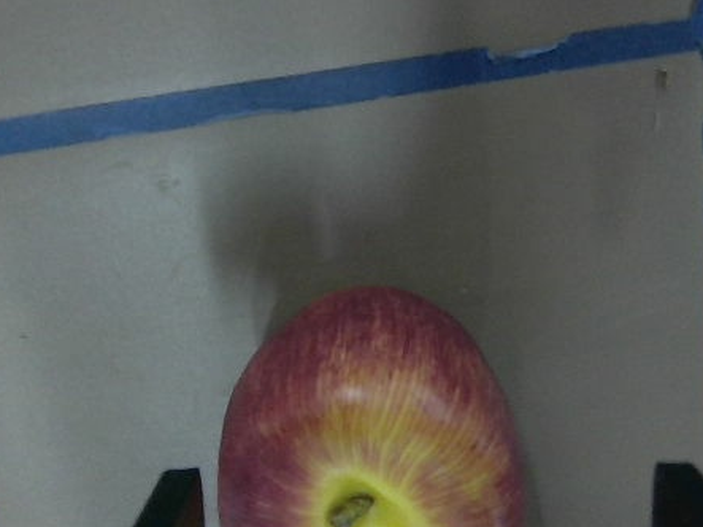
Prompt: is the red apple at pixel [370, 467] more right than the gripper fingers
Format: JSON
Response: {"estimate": false}

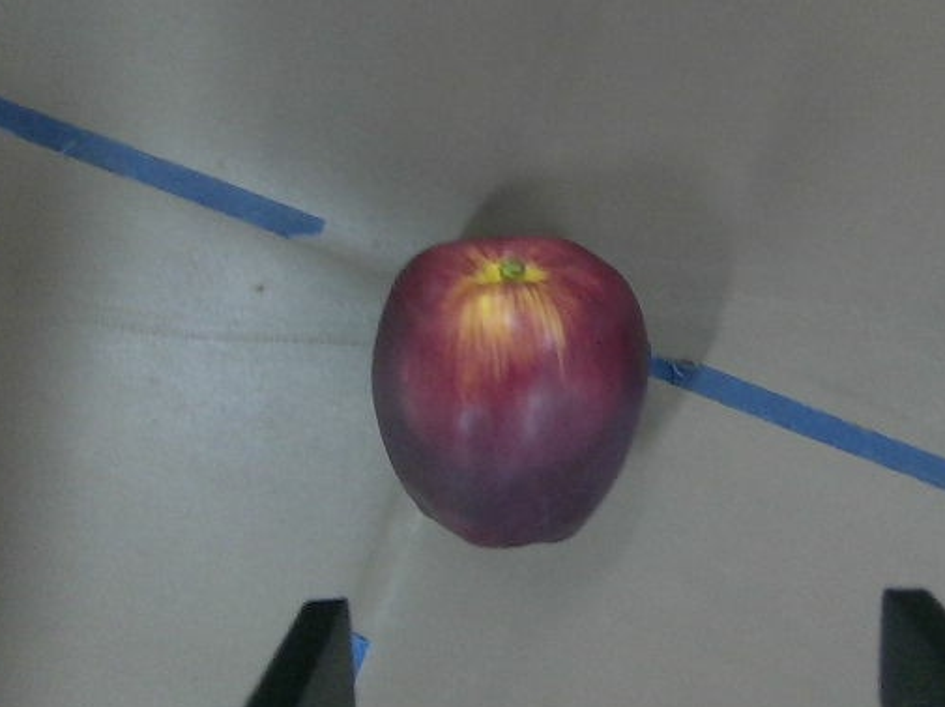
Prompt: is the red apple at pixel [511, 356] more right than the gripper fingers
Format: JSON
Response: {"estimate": false}

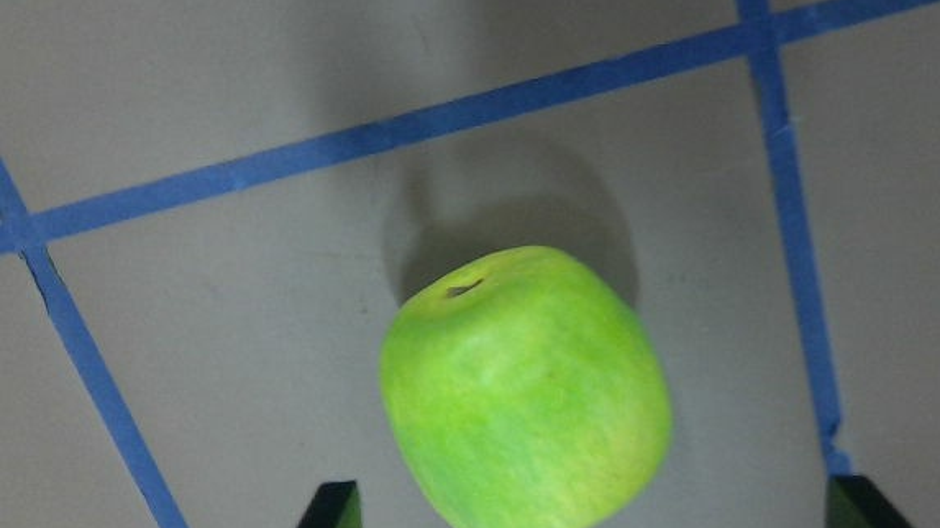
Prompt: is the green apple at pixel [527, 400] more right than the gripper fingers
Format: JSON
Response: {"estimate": false}

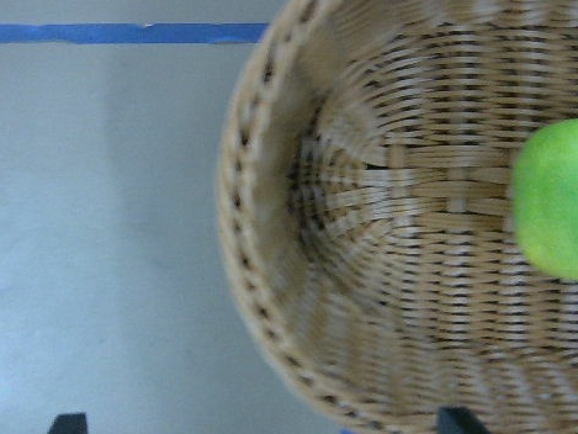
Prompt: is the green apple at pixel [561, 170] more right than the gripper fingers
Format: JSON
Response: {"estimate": true}

